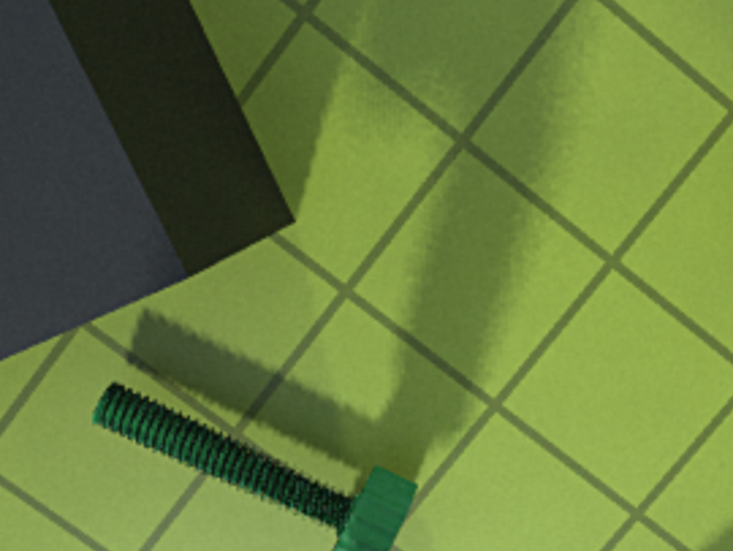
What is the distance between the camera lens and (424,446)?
154mm

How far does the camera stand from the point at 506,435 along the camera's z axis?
152 millimetres

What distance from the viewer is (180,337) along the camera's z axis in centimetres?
15.6

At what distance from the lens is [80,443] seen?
0.160 m

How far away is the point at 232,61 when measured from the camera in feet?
0.492

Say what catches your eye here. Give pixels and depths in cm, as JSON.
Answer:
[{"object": "bolt", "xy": [226, 460], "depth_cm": 14.7}]

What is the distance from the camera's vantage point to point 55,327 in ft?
0.352

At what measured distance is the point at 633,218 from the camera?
14.6cm

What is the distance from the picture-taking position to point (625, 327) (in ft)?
0.485
